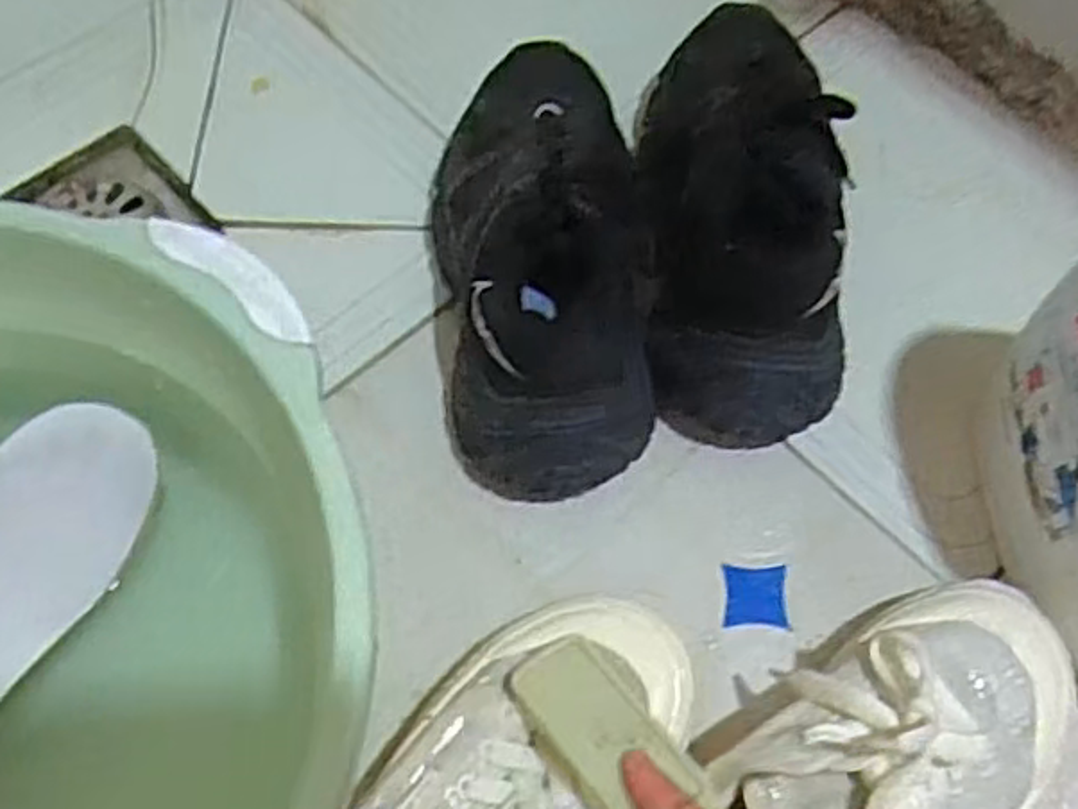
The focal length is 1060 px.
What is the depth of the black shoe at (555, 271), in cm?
54.2
